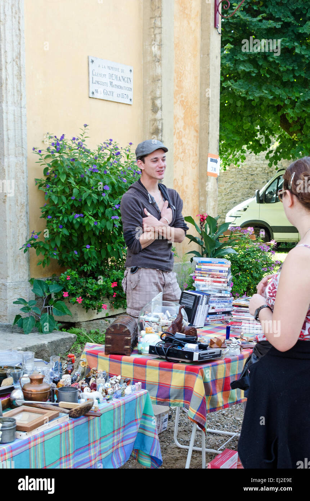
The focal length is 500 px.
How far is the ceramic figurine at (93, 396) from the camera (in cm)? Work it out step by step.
Edge pixels: (80, 394), (103, 397)
Actual size ≈ 10.3 cm
Size in the image = sqrt((103 - 80)^2 + (397 - 394)^2) = 23 px
Depth = focal length * actual size / size in the image = 500 * 10.3 / 23 = 223.9 cm
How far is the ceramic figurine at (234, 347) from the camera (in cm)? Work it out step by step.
Edge pixels: (234, 337), (233, 355)
Actual size ≈ 10.2 cm
Size in the image = sqrt((234 - 233)^2 + (355 - 337)^2) = 18 px
Depth = focal length * actual size / size in the image = 500 * 10.2 / 18 = 283.3 cm
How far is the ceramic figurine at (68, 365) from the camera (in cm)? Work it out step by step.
Edge pixels: (68, 357), (68, 374)
Actual size ≈ 8.4 cm
Size in the image = 374 - 357 = 17 px
Depth = focal length * actual size / size in the image = 500 * 8.4 / 17 = 247.1 cm
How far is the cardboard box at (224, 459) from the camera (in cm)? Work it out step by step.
Edge pixels: (208, 463), (237, 463)
Actual size ≈ 16.8 cm
Size in the image = 237 - 208 = 29 px
Depth = focal length * actual size / size in the image = 500 * 16.8 / 29 = 289.7 cm
